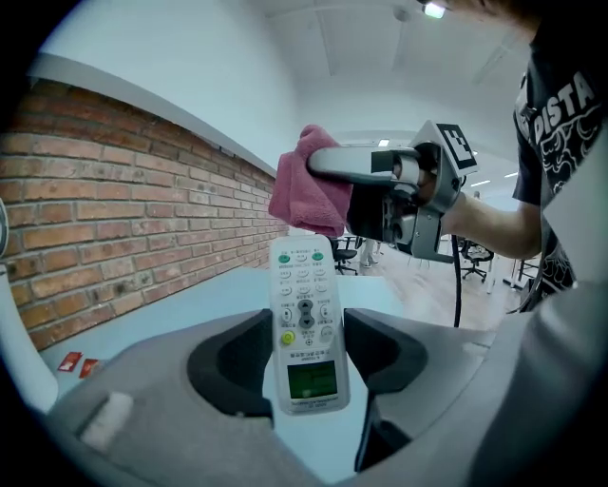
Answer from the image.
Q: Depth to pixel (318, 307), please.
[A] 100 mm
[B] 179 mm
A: A
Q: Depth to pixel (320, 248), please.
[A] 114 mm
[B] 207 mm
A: A
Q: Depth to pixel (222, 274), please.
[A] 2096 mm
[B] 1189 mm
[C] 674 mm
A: C
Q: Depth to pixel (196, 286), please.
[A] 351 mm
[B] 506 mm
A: B
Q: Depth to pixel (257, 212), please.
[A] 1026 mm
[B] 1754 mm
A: A
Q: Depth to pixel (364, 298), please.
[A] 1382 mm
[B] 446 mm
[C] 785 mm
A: B
